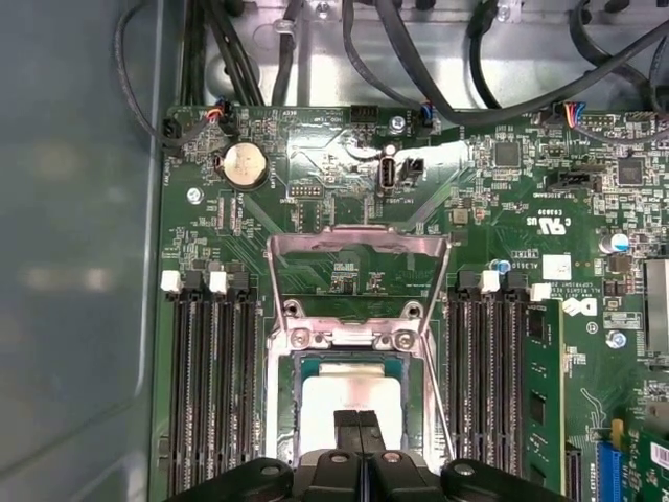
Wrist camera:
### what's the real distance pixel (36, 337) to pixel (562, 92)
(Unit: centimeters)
22 cm

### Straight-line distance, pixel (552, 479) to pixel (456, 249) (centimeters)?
10 cm

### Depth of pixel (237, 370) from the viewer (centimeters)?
19 cm

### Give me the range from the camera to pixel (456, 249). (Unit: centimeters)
19 cm

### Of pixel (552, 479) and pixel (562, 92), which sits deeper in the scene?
pixel (562, 92)

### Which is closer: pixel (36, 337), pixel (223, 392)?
pixel (36, 337)

